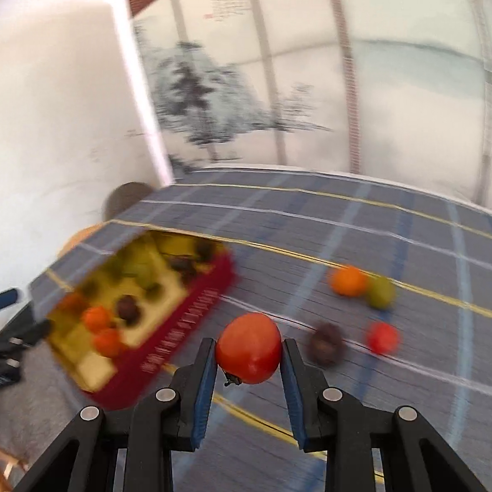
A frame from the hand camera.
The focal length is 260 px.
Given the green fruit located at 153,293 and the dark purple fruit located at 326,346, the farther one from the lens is the green fruit.
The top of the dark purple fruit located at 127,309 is 2 centimeters above the table.
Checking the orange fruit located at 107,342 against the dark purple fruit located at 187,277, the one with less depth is the orange fruit.
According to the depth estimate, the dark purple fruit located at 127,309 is 30 centimeters from the camera.
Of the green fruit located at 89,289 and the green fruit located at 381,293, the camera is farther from the green fruit located at 89,289.
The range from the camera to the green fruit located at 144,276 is 33 centimeters.
